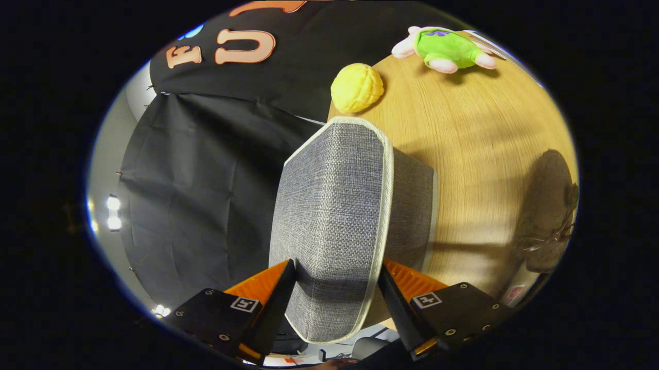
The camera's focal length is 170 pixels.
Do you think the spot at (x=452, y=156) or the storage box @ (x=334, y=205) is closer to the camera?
the storage box @ (x=334, y=205)
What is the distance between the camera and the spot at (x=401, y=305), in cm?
6.9 cm
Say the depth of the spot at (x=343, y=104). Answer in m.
0.384 m
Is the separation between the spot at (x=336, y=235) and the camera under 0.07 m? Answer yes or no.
no
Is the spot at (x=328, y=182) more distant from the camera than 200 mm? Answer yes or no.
no
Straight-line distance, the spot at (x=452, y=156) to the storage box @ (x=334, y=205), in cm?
21.5 cm
